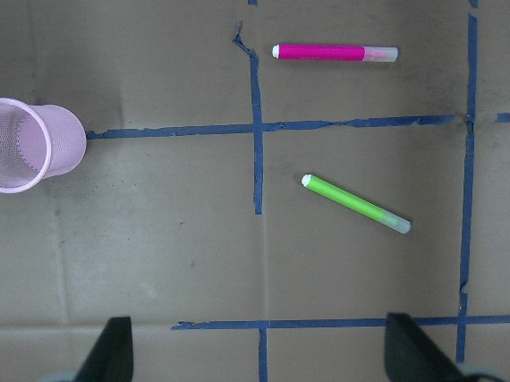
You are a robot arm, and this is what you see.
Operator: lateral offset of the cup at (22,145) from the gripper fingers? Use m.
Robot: Lining my fingers up with the cup at (22,145) takes a sideways move of 0.248 metres to the left.
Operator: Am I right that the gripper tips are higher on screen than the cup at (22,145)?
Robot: No.
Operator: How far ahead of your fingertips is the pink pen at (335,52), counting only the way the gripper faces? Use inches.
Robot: Depth-wise, along the approach, the pink pen at (335,52) lies in front of the fingers by 12.0 inches.
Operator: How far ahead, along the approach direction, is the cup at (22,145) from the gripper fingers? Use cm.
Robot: The fingertips would come level with the cup at (22,145) after a forward move of 32.8 centimetres.
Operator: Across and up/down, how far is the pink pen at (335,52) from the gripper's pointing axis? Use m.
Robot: The sideways and vertical offset from the gripper's axis to the pink pen at (335,52) is 0.107 metres to the right and 0.163 metres up.
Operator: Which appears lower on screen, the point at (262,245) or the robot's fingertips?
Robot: The robot's fingertips are lower in the photo.
